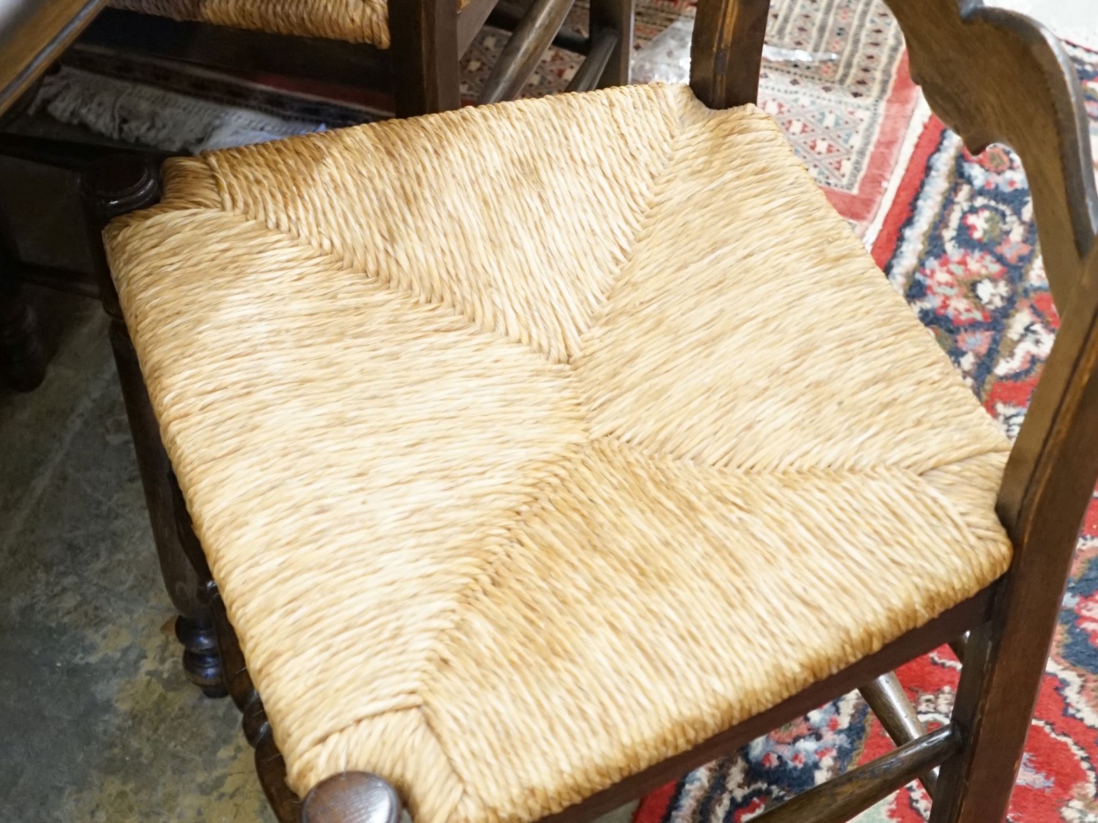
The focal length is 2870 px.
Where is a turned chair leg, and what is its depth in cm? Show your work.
Location: (148, 443)
Edges: (106, 165), (205, 694)
Size in pixels = √((205 − 106)² + (694 − 165)²) = 538 px
Real size ≈ 36.0 cm
Depth = focal length × real size / size in pixels = 2870 × 36.0 / 538 = 192.0 cm
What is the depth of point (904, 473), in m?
1.62
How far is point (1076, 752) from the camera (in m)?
2.06
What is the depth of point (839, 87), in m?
2.54
